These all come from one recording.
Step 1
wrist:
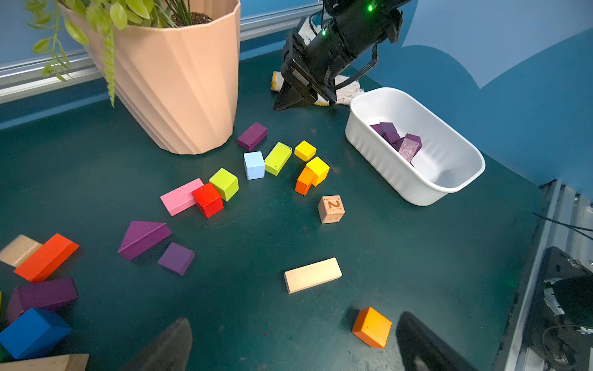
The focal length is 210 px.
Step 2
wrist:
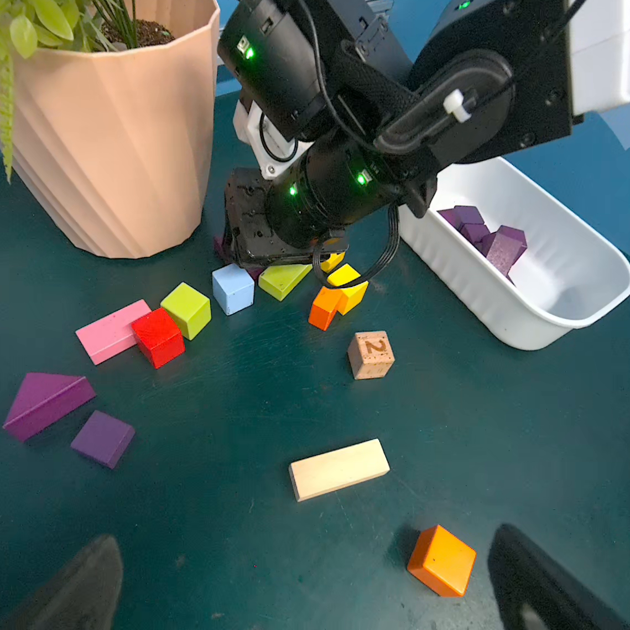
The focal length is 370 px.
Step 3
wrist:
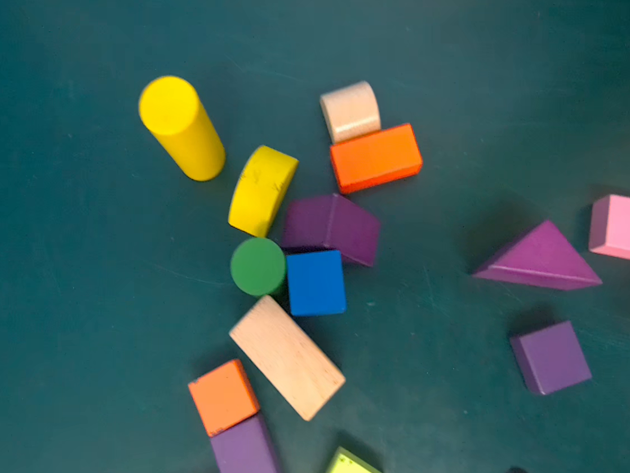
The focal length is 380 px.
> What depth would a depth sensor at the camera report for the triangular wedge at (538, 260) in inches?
Roughly 7.8in from the viewpoint.
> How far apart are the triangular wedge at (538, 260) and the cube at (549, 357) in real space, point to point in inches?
About 2.0in, straight-line.
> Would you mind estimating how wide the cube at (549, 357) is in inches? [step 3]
The cube at (549, 357): about 1.3in.
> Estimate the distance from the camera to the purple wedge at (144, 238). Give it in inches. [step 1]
About 10.0in.
